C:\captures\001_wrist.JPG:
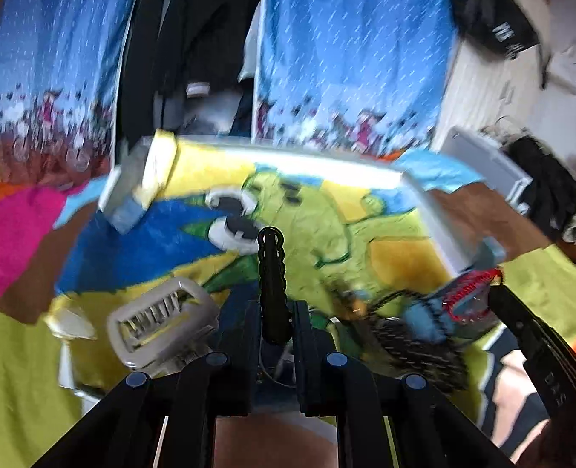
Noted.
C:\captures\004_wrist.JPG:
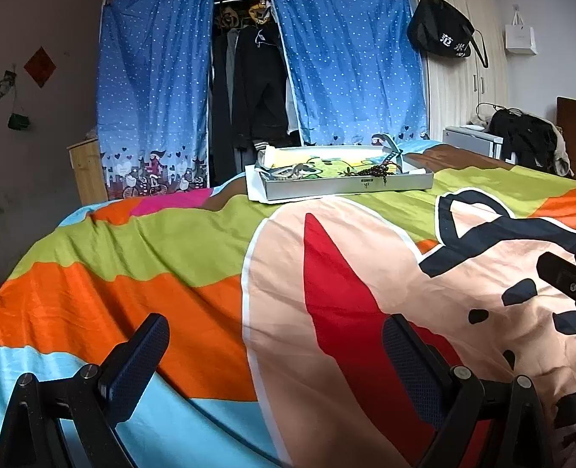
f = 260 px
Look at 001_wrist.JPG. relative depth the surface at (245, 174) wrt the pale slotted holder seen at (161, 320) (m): 0.16
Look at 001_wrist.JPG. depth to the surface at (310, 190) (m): 0.30
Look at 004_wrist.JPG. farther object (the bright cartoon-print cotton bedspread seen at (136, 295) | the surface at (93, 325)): bright cartoon-print cotton bedspread seen at (136, 295)
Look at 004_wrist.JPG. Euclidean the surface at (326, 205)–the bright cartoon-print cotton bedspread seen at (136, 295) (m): 0.33
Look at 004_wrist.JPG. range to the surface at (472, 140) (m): 0.92
